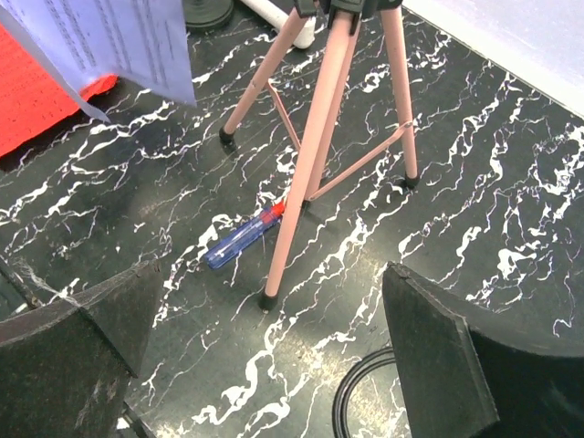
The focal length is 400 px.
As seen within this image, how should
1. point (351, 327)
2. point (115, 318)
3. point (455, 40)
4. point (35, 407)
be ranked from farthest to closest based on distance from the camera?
point (455, 40) > point (351, 327) > point (115, 318) > point (35, 407)

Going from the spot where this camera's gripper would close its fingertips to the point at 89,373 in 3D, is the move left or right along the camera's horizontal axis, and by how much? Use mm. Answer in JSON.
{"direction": "left", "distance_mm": 40}

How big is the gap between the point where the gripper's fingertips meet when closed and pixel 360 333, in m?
0.321

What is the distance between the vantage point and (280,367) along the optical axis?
41.7 cm

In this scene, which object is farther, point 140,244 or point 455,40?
point 455,40

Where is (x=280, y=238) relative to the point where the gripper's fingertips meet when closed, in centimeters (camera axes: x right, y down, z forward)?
(-0.2, -0.1, 21.6)

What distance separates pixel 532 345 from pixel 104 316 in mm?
97

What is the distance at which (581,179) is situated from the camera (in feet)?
1.807

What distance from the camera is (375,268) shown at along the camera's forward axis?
47.2 cm

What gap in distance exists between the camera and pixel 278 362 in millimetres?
419

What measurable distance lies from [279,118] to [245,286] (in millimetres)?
246

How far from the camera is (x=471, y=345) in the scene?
79mm

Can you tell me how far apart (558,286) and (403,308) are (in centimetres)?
46.4

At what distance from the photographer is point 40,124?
51.9 centimetres

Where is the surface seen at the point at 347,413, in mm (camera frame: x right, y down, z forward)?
(56, 200, 402)

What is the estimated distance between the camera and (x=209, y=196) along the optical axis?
19.56 inches

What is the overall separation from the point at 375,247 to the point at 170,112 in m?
0.333

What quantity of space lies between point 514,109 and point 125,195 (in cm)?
57.0

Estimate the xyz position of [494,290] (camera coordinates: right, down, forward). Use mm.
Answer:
(242, 86, 471)

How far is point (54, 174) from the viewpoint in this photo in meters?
0.494

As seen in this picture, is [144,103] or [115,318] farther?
[144,103]

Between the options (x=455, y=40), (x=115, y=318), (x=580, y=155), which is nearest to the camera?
(x=115, y=318)

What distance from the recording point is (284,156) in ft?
1.741

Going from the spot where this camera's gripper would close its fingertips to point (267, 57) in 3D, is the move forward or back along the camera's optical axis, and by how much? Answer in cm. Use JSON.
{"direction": "forward", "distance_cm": 19.9}

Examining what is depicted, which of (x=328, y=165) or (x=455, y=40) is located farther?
(x=455, y=40)

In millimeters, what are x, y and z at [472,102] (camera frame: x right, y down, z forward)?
(272, -175, 597)

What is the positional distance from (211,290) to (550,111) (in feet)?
1.855
